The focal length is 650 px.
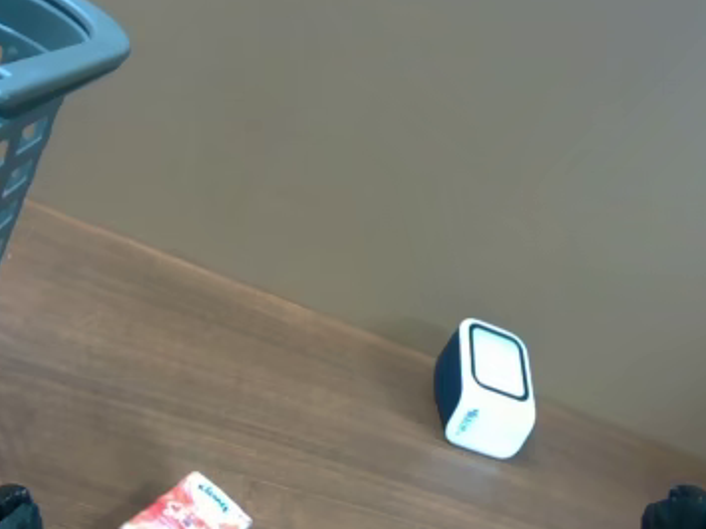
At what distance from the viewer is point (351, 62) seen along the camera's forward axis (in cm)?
63.0

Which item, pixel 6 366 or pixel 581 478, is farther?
pixel 581 478

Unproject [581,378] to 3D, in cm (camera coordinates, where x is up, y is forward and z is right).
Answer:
(-14.7, 81.9, 29.2)

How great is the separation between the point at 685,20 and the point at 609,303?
1.032 ft

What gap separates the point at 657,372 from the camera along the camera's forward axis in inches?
32.11

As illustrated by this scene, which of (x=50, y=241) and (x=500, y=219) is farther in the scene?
(x=500, y=219)

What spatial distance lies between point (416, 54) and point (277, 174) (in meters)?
0.184

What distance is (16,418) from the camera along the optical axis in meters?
0.446

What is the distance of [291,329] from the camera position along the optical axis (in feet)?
2.303

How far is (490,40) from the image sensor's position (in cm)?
62.3

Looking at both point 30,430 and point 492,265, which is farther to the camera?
point 492,265

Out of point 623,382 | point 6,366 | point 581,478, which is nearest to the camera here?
point 6,366

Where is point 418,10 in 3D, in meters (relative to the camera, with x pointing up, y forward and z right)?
(0.235, 0.609, 0.061)

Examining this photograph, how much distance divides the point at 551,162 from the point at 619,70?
107 mm

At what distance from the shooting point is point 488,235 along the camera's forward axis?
28.33 inches

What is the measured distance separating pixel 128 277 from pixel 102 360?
13.5cm

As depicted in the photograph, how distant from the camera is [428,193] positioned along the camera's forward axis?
69.5 cm

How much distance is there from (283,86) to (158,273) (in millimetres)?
232

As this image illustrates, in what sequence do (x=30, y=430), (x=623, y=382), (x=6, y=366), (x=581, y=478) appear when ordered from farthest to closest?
1. (x=623, y=382)
2. (x=581, y=478)
3. (x=6, y=366)
4. (x=30, y=430)

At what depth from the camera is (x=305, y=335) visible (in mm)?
702

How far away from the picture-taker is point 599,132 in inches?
26.24

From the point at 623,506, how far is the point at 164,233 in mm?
586

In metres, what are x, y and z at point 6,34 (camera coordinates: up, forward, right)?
(0.120, 0.341, -0.182)
